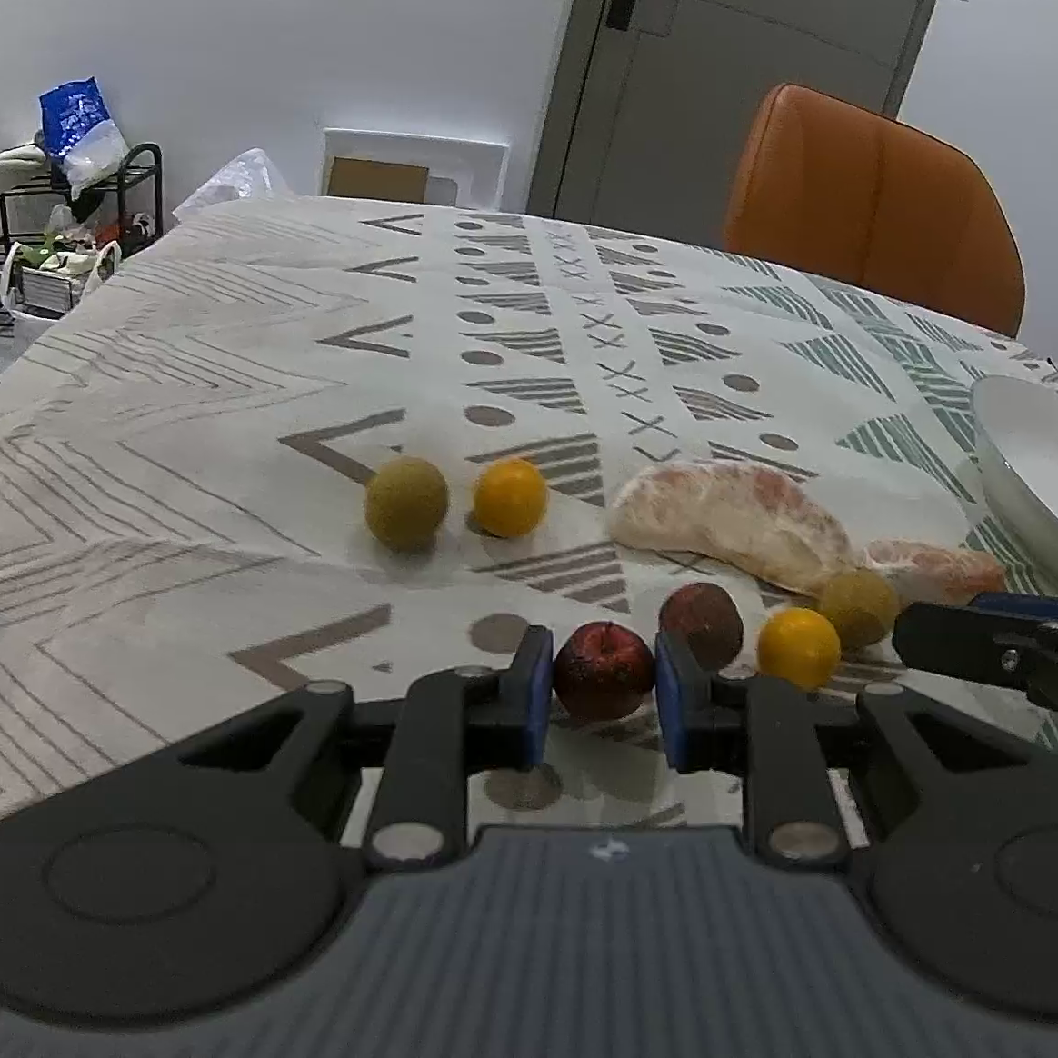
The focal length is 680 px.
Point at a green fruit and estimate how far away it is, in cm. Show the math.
Location: (404, 505)
Edges: (406, 456), (406, 551)
Size in the image = 551 − 456 = 95 px
Actual size ≈ 2.8 cm
Depth = focal length × actual size ÷ size in the image = 680 × 2.8 ÷ 95 = 20.0 cm
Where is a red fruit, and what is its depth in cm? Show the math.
Location: (602, 665)
Edges: (603, 622), (603, 719)
Size in the image = 719 − 622 = 97 px
Actual size ≈ 2.1 cm
Depth = focal length × actual size ÷ size in the image = 680 × 2.1 ÷ 97 = 14.7 cm
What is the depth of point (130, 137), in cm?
124.8
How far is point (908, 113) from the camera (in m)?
1.442
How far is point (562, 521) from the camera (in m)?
0.221
